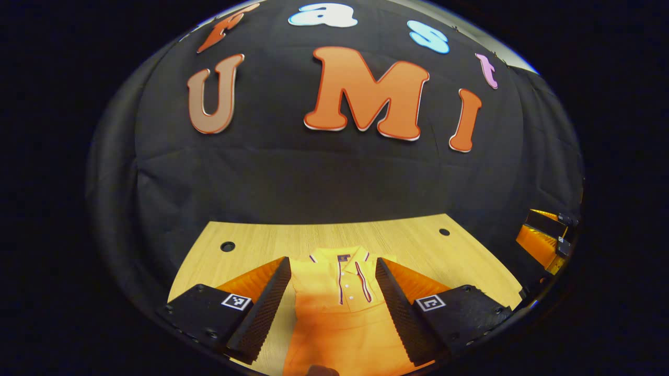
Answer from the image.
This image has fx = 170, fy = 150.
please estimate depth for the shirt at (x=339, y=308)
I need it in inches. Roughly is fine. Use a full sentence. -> Measured from the camera, the shirt at (x=339, y=308) is 12 inches away.
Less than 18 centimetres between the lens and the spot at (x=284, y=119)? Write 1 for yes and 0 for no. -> 0
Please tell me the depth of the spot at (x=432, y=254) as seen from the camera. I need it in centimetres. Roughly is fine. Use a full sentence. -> In this image, the depth of the spot at (x=432, y=254) is roughly 47 centimetres.
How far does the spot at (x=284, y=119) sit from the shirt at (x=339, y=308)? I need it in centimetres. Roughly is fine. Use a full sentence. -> Measured point to point, the shirt at (x=339, y=308) and the spot at (x=284, y=119) are 57 centimetres apart.
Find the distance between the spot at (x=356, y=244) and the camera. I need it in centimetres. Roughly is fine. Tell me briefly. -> The spot at (x=356, y=244) sits 54 centimetres from the camera.
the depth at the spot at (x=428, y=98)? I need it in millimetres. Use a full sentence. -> The camera sees the spot at (x=428, y=98) at a depth of 407 millimetres.
